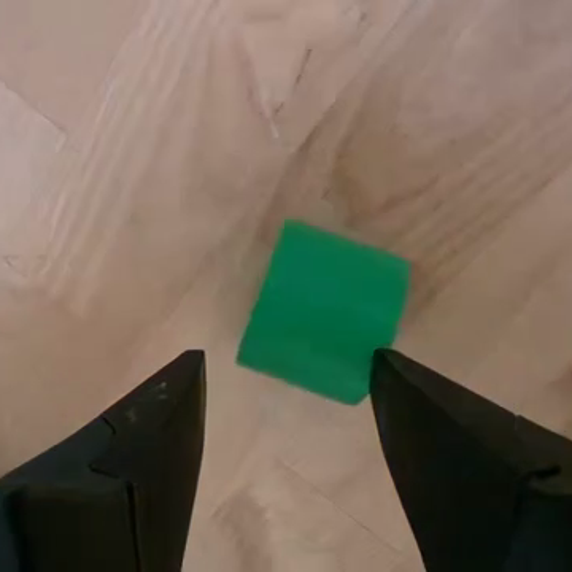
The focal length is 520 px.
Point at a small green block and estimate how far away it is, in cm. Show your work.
Pixel: (324, 310)
Edges: (300, 387), (353, 240)
Size in the image = √((353 − 300)² + (387 − 240)²) = 156 px
Actual size ≈ 3.5 cm
Depth = focal length × actual size ÷ size in the image = 520 × 3.5 ÷ 156 = 11.7 cm
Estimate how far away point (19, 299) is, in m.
0.138
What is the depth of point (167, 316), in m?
0.133
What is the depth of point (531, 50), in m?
0.102
